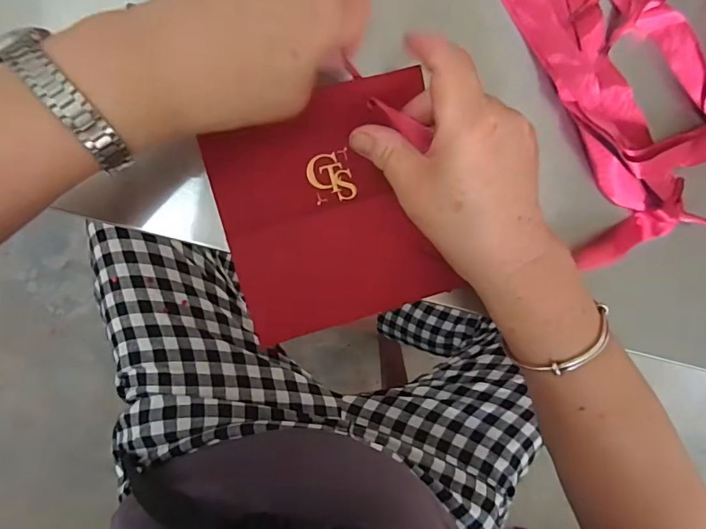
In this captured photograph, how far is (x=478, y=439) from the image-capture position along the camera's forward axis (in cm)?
49.8

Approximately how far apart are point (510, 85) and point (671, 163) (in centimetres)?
11.9

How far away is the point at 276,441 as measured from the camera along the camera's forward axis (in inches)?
15.64

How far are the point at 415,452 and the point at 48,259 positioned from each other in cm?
90.3

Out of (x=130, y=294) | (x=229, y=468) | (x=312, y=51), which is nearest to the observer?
(x=312, y=51)

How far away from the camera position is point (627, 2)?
0.987 feet

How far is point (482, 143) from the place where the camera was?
223 mm

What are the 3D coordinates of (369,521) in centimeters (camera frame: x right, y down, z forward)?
(1.3, 20.1, 36.0)

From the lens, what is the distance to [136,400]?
0.455 meters

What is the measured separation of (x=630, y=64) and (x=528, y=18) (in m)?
0.094

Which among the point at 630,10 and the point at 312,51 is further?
the point at 630,10

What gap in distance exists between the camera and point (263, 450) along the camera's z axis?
0.387 metres

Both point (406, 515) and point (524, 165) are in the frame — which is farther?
point (406, 515)

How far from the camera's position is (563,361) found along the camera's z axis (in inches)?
9.47

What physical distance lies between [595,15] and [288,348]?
89.3 cm

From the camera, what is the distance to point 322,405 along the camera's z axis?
0.492m

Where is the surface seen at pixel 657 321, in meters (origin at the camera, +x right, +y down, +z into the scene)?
(0.297, 0.056, 0.450)

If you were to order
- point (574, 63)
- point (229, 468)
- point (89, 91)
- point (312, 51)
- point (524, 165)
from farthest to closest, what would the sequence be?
1. point (229, 468)
2. point (574, 63)
3. point (524, 165)
4. point (312, 51)
5. point (89, 91)

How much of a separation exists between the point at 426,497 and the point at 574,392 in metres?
0.215

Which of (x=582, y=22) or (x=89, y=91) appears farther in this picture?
(x=582, y=22)

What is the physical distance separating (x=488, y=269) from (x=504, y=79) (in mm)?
147

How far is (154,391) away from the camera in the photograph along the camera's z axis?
1.479 ft

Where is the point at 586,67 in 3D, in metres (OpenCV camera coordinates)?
(0.149, -0.126, 0.295)
